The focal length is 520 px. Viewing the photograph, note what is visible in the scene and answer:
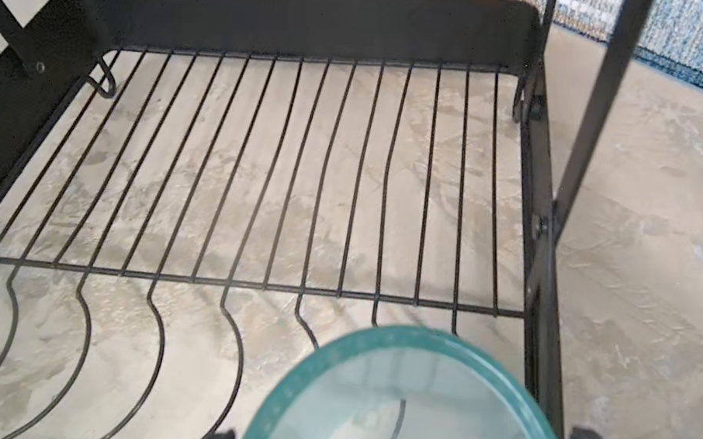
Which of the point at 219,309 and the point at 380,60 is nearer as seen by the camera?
the point at 219,309

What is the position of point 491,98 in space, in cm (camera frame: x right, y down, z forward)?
(9.1, -7.3, 32.6)

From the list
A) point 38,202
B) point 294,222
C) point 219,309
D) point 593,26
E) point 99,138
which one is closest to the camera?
point 219,309

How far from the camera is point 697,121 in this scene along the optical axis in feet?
1.001

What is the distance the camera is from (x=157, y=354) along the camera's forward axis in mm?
262

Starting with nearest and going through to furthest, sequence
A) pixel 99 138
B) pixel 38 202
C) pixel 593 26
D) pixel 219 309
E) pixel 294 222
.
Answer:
1. pixel 219 309
2. pixel 294 222
3. pixel 38 202
4. pixel 99 138
5. pixel 593 26

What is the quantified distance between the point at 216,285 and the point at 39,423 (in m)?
0.091

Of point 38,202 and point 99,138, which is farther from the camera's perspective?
point 99,138

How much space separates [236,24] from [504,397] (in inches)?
11.40

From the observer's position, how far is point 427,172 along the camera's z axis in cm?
30.1

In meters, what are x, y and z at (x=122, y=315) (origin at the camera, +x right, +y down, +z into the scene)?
(-0.112, 0.043, 0.276)

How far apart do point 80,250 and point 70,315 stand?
36 mm

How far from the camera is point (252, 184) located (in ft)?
1.018

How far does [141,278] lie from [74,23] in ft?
0.532

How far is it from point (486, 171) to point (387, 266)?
0.081m

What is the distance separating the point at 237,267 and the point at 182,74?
0.488ft

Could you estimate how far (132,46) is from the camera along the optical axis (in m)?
0.359

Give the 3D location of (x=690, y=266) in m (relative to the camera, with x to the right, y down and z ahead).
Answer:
(0.176, 0.022, 0.259)

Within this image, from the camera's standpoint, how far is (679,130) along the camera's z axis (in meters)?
0.304

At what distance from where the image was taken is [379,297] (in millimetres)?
262

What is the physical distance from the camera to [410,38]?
1.016 ft

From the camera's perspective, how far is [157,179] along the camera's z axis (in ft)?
1.047

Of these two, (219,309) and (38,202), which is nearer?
(219,309)
